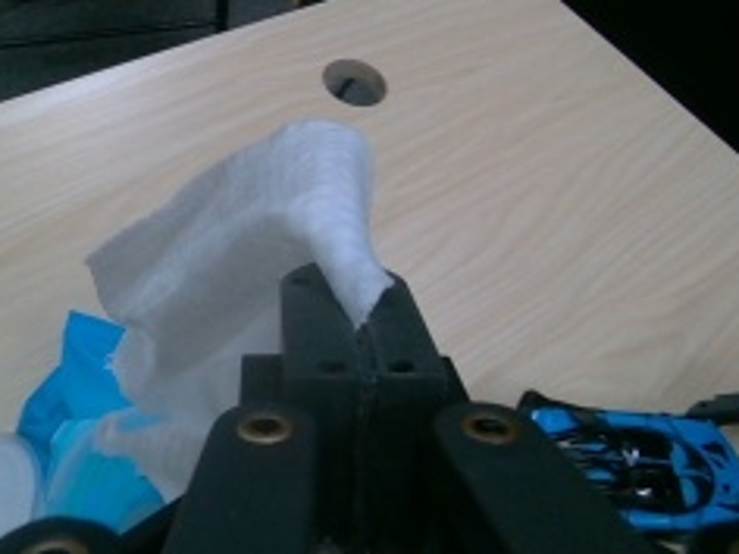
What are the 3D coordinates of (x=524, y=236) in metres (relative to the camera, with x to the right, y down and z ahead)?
(0.101, -0.027, 0.473)

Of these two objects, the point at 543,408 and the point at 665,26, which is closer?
the point at 543,408

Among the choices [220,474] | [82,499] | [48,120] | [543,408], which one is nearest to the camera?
[220,474]

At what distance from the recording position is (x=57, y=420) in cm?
27.6

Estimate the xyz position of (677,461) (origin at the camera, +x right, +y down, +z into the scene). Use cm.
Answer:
(16.0, 9.7, 38.3)

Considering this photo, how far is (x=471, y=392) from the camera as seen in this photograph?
398 millimetres

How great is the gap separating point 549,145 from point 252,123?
0.225 m

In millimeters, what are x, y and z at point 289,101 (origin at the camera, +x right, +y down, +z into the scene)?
(-57, -124, 475)

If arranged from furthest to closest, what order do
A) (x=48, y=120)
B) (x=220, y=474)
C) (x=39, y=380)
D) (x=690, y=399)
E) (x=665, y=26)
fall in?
(x=665, y=26)
(x=690, y=399)
(x=48, y=120)
(x=39, y=380)
(x=220, y=474)

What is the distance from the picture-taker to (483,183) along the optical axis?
489 mm

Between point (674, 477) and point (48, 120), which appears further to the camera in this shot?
point (48, 120)

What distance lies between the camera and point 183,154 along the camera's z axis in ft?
1.385

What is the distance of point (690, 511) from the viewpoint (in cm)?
37.3

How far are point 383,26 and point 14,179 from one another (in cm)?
31.4

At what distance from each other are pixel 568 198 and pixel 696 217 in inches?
4.05

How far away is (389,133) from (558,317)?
6.66 inches

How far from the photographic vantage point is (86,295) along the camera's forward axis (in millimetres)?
353

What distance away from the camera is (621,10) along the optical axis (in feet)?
2.768

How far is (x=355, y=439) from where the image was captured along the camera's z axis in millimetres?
80

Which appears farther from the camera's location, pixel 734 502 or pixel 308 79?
pixel 308 79

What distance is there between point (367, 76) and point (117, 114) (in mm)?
190

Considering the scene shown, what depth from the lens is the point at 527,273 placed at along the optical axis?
457 mm

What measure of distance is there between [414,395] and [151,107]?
0.406 m
